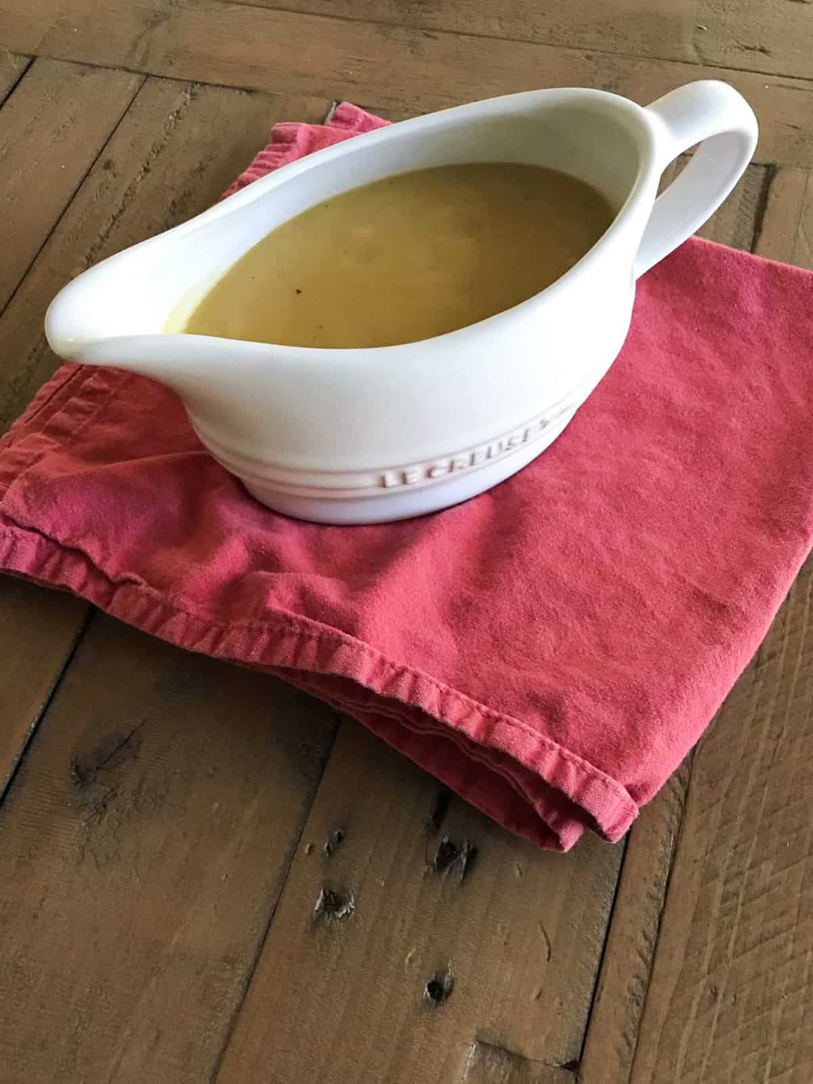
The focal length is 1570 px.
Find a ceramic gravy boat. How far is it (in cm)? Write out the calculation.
Pixel: (442, 379)
Edge pixels: (68, 358), (751, 157)
Span in the image = √((751 − 68)² + (358 − 157)²) = 712 px
Real span ≈ 20.0 cm
Depth = focal length × real span / span in the image = 1570 × 20.0 / 712 = 44.1 cm
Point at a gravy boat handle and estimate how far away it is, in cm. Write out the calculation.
Pixel: (707, 164)
Edge pixels: (637, 276), (724, 84)
Span in the image = √((724 − 637)² + (276 − 84)²) = 211 px
Real span ≈ 6.3 cm
Depth = focal length × real span / span in the image = 1570 × 6.3 / 211 = 46.9 cm
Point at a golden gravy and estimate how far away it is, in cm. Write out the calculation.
Pixel: (406, 257)
Edge pixels: (182, 328), (608, 205)
Span in the image = √((608 − 182)² + (328 − 205)²) = 443 px
Real span ≈ 13.1 cm
Depth = focal length × real span / span in the image = 1570 × 13.1 / 443 = 46.4 cm
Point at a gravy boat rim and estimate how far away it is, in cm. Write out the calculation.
Pixel: (323, 160)
Edge pixels: (50, 339), (653, 143)
Span in the image = √((653 − 50)² + (339 − 143)²) = 634 px
Real span ≈ 17.9 cm
Depth = focal length × real span / span in the image = 1570 × 17.9 / 634 = 44.3 cm
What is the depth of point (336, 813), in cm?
43.3
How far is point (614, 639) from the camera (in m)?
0.443
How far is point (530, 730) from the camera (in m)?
0.420
